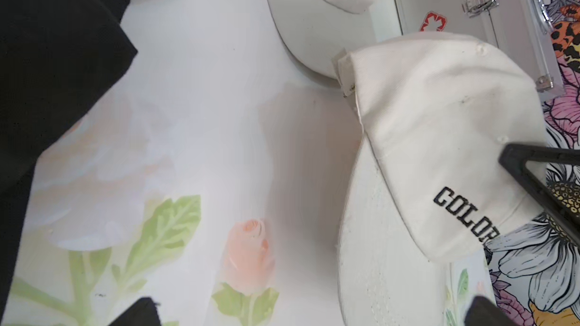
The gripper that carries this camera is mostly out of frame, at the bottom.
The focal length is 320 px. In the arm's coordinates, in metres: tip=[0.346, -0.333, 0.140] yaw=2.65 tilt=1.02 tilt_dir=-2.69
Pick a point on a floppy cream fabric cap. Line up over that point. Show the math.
Floppy cream fabric cap: at (447, 99)
Spot straight below the gripper: (158, 279)
Error right in the picture ~ 0.139 m
Error up in the picture ~ 0.109 m
Picture right, in the arm's axes = (cos(yaw), sin(yaw)) = (cos(2.65), sin(2.65)) = (-0.882, 0.472)
Picture up, in the arm's axes = (-sin(yaw), cos(yaw)) = (-0.472, -0.882)
Move = error right * picture right + error up * picture up = 0.139 * (-0.882, 0.472) + 0.109 * (-0.472, -0.882) = (-0.174, -0.031) m
New position = tip + move = (0.346, -0.333) + (-0.174, -0.031) = (0.172, -0.364) m
Distance to move = sqrt((-0.174)**2 + (-0.031)**2) = 0.177 m
Lined up to begin with (within 0.02 m)? 0.177 >= 0.02, so no
